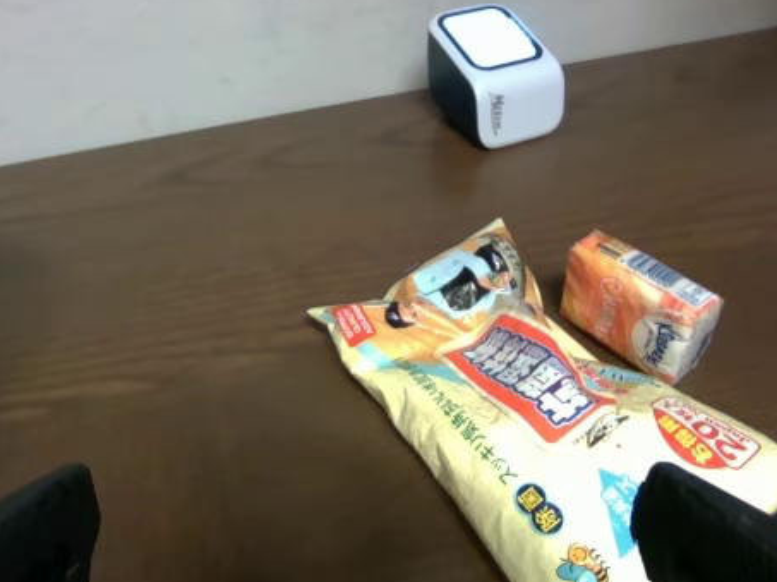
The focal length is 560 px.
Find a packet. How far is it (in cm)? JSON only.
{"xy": [633, 301], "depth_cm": 27.4}
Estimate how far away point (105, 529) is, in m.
0.25
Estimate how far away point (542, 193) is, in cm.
43.4
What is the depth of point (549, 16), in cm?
60.0
